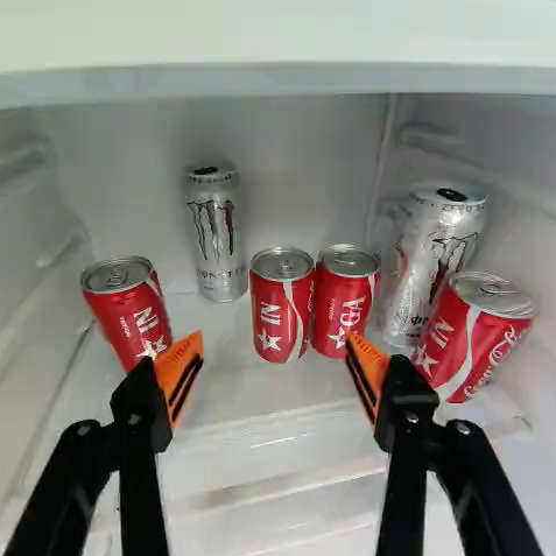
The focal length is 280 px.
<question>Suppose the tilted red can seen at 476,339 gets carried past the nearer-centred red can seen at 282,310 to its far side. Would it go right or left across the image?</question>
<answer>left</answer>
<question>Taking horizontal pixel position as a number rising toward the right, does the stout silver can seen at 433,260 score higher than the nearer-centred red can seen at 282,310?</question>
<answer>yes</answer>
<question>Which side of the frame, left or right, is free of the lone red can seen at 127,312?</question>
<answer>right</answer>
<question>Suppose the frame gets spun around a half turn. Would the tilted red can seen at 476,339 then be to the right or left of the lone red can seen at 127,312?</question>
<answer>left</answer>
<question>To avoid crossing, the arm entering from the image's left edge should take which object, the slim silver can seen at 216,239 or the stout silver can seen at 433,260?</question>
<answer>the slim silver can</answer>
